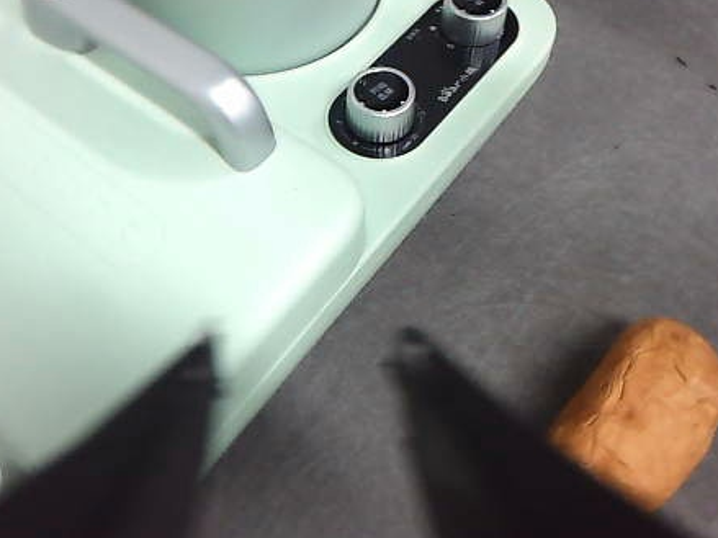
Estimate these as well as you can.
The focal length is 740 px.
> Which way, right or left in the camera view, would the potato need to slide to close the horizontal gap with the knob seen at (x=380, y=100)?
left
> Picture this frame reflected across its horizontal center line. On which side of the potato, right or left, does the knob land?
left
